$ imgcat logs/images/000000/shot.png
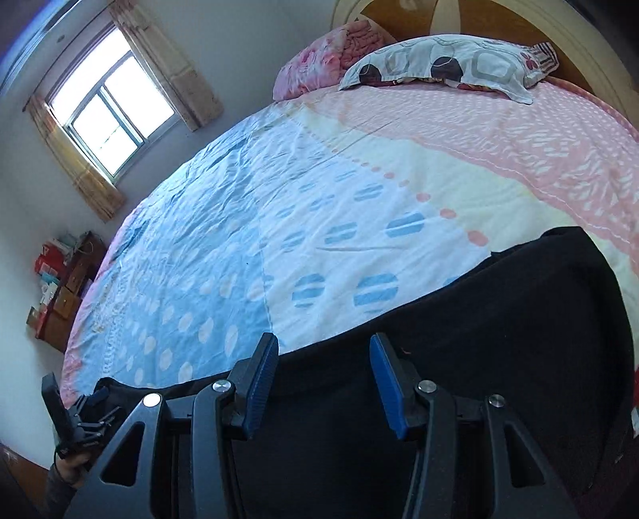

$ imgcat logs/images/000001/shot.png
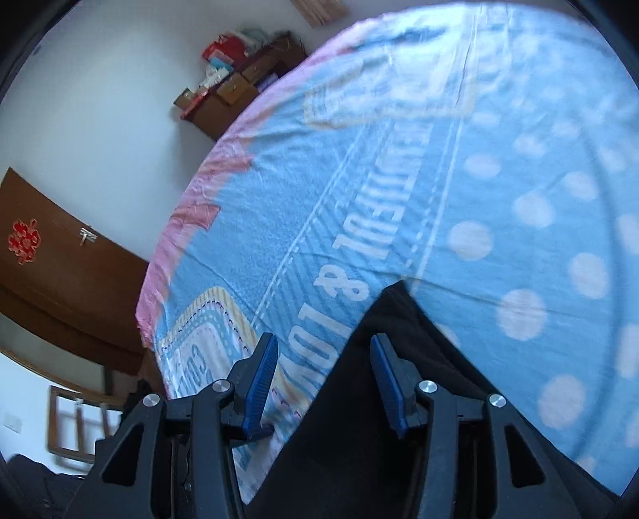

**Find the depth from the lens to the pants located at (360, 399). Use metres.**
0.129m

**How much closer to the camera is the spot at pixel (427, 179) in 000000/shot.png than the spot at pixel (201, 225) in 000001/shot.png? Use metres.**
0.200m

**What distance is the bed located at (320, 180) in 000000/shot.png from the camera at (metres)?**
0.314m

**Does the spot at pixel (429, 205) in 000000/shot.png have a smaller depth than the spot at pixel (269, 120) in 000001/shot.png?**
Yes

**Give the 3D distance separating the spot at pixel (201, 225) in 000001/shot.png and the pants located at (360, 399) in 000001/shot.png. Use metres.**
0.384m

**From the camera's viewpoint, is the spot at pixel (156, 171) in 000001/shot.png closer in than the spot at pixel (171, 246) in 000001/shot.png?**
No

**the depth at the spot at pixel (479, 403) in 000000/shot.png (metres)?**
0.064m

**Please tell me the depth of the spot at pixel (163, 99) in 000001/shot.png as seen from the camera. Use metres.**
1.349m

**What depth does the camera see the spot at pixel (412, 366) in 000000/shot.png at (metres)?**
0.086m

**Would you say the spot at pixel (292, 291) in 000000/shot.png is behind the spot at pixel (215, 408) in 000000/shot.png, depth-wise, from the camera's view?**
Yes

